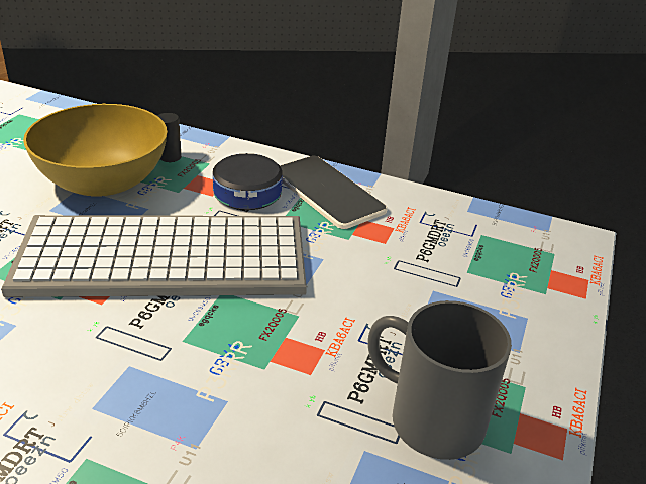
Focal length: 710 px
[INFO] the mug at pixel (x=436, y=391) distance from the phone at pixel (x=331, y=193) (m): 0.40
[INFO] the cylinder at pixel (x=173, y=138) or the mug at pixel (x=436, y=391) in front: mug
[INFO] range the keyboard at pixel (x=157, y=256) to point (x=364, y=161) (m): 2.12
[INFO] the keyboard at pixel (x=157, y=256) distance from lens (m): 0.75
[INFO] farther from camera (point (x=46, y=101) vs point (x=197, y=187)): point (x=46, y=101)
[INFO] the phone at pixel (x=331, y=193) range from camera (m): 0.88
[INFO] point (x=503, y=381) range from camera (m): 0.65
